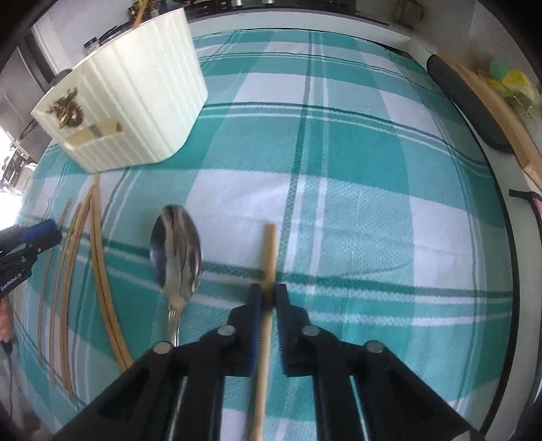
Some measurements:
Between the spot at 404,352 and the spot at 183,366, the nearer to the camera turns out to be the spot at 183,366.
The range from the camera to the spot at 410,159 is 15.5 cm.
The spot at 304,368 and the spot at 300,117 sit about 20.0 cm from each other.
Comparing the spot at 208,328 and the spot at 300,117, the more distant object is the spot at 300,117.
In this photo, of the spot at 304,368 and the spot at 168,262, the one closer to the camera is the spot at 304,368.
The distance separating the spot at 410,159 and the spot at 168,262 is roughly 22.0 cm.
The 3D distance between the spot at 404,352 and the spot at 183,366 comes to 13.6 cm.
